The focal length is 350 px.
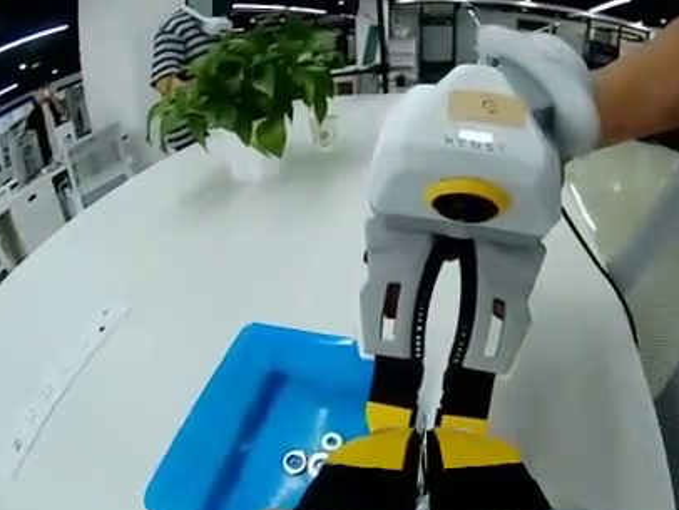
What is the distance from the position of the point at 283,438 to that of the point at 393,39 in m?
6.680

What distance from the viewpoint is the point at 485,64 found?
0.114 m

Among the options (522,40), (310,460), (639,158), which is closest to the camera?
(522,40)

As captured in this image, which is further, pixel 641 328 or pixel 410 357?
pixel 641 328

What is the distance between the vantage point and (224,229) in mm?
547

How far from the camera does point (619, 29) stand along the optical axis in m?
3.617

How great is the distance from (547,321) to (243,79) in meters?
0.574

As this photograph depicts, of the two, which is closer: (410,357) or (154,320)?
(410,357)

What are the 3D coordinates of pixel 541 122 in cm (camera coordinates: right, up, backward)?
(6.7, 4.8, -10.2)

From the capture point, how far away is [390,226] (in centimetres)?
16.0

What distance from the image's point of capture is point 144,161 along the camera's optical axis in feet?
8.092

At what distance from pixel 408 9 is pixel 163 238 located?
6470mm

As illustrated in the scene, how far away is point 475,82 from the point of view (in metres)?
0.103

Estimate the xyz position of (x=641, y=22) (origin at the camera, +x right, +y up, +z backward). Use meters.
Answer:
(4.675, 4.130, -3.294)

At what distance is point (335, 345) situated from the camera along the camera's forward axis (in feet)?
0.811

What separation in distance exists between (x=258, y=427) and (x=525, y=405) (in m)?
0.206

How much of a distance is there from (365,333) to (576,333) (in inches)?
9.27

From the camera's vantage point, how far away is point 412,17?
204.61 inches

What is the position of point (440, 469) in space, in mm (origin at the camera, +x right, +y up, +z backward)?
(23, -54, -75)

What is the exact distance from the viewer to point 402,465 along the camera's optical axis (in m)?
0.082

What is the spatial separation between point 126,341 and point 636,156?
475.7 centimetres

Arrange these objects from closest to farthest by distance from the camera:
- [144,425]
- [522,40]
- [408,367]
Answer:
[522,40]
[408,367]
[144,425]

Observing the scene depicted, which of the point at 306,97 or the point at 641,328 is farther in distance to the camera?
the point at 306,97
